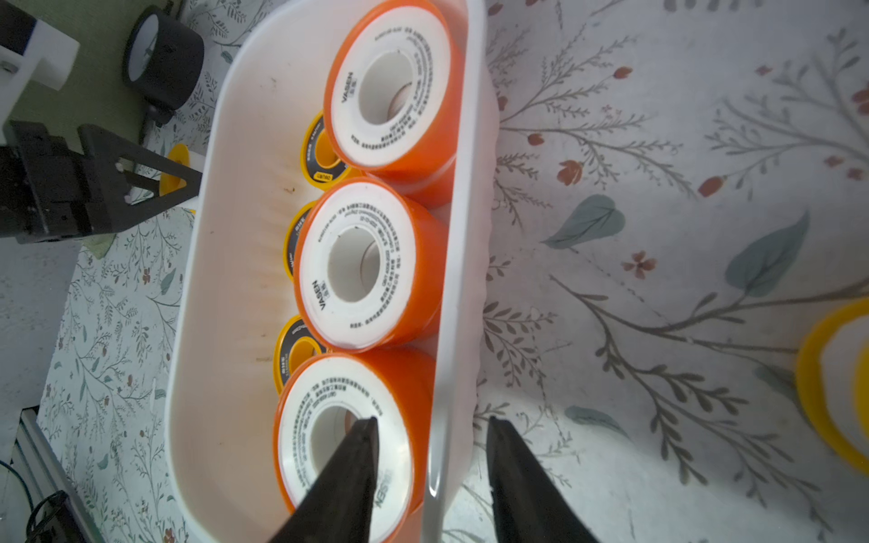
### If the gripper slid straight sideways into the small yellow sealing tape spool at [324, 170], which side of the small yellow sealing tape spool at [324, 170], as the camera sees it, would not take the hit, left or right?
left

### Under the rule 'ignore the orange sealing tape spool at [372, 221] unless it is the nearer of it and the small yellow sealing tape spool at [324, 170] to the lens', is the orange sealing tape spool at [372, 221] ignored?
no

### Moving the small yellow sealing tape spool at [324, 170] and the orange sealing tape spool at [372, 221] only sideways so that one eclipses the other as seen from the camera, which gets eclipsed, the orange sealing tape spool at [372, 221] or the small yellow sealing tape spool at [324, 170]?
the small yellow sealing tape spool

### Which way should the gripper move sideways to back away from the small yellow sealing tape spool at [324, 170], left or right, from the camera's view?
right

